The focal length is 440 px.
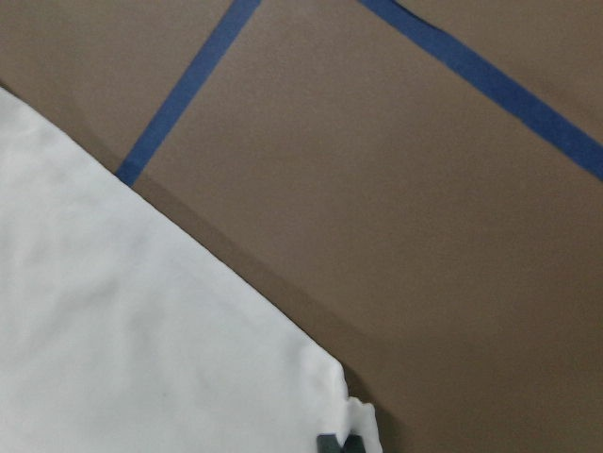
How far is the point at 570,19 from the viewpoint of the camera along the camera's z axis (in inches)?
6.03

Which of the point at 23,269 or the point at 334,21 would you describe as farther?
the point at 23,269

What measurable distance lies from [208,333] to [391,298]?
0.076m

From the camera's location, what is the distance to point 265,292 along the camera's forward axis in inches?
7.14

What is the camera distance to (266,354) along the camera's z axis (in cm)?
17.4

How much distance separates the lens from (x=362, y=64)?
17.0 cm

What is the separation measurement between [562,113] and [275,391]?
0.486 feet

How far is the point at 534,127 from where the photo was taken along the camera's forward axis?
0.515 ft

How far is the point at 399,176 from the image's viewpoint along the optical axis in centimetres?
16.8

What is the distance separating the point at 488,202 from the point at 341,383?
88 mm

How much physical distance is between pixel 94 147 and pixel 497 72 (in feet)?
0.562

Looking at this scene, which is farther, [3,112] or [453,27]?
[3,112]

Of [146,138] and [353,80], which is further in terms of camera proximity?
[146,138]

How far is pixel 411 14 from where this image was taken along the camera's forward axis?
16.5 cm

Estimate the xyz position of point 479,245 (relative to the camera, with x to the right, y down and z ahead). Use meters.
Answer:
(0.066, 0.008, 0.162)

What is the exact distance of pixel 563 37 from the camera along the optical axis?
15.4cm

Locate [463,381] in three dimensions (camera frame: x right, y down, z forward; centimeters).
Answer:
(6.1, 5.9, 16.5)

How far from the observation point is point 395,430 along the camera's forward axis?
0.171m

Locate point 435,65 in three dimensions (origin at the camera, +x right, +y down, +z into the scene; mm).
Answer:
(50, -60, 164)

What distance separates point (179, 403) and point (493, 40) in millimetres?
187

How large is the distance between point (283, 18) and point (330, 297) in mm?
115
